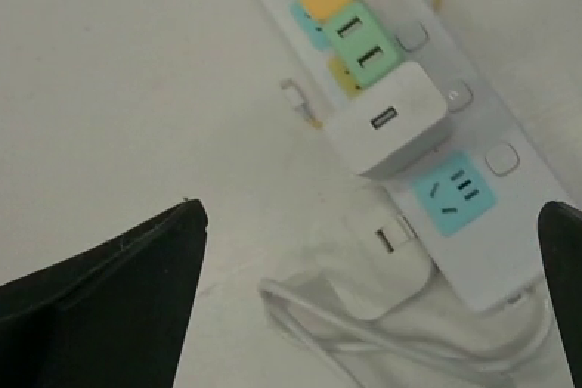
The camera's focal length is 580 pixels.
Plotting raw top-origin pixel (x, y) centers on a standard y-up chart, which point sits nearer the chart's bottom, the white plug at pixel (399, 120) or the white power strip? the white plug
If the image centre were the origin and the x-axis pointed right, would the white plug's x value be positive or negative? positive
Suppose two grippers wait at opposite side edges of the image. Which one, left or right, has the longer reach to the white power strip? left
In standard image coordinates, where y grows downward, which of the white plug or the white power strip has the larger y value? the white power strip
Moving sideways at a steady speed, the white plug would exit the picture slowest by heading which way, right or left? left
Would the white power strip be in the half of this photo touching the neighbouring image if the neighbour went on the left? no
